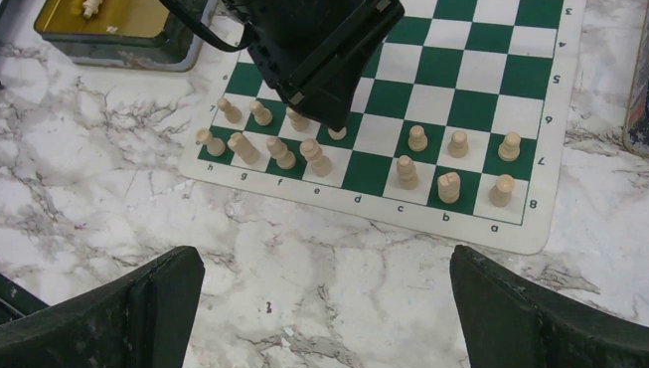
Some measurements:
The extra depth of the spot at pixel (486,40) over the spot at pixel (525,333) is 30.1 centimetres.
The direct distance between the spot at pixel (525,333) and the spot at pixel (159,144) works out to 41.8 centimetres.
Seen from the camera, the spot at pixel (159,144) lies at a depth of 44.2 centimetres.
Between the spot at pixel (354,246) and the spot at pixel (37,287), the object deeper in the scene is the spot at pixel (37,287).
